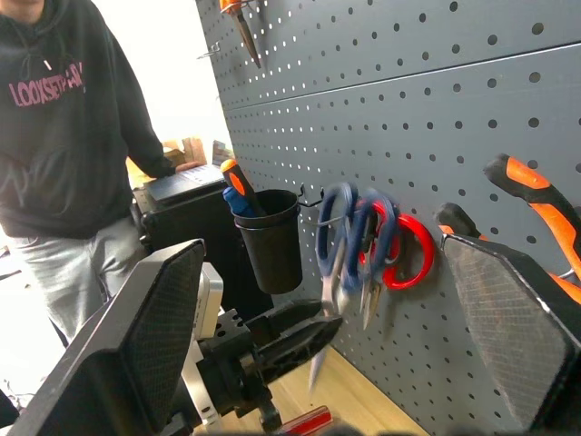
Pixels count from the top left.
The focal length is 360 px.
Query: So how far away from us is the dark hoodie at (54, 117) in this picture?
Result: around 850 mm
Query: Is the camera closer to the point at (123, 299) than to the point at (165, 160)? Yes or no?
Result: yes
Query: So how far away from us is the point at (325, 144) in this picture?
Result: around 433 mm
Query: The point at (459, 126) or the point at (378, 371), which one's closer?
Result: the point at (459, 126)
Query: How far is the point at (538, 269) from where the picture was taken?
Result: around 76 mm
